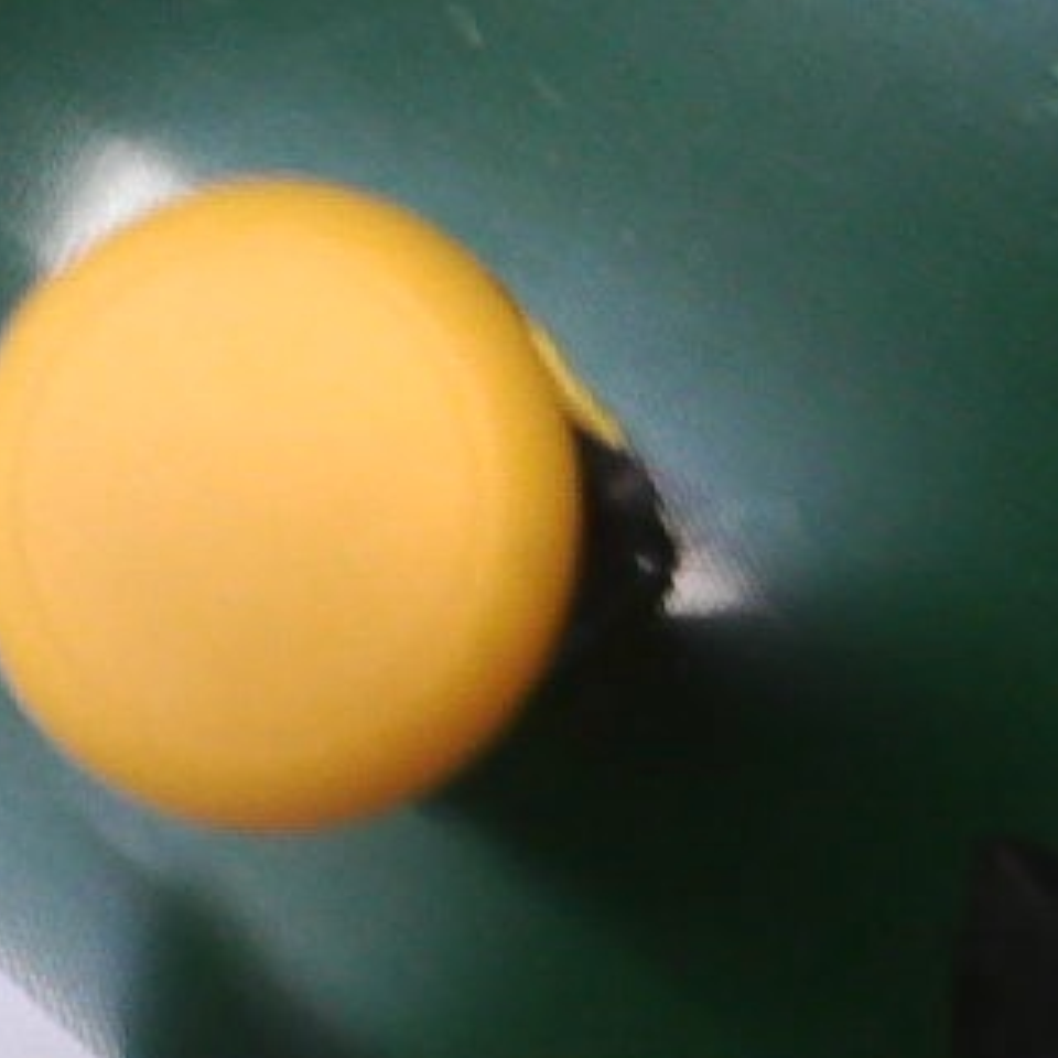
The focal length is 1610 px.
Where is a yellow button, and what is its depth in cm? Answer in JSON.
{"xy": [272, 461], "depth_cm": 8.8}
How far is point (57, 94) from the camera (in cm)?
17.9
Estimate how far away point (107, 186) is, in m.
0.177
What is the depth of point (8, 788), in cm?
17.5
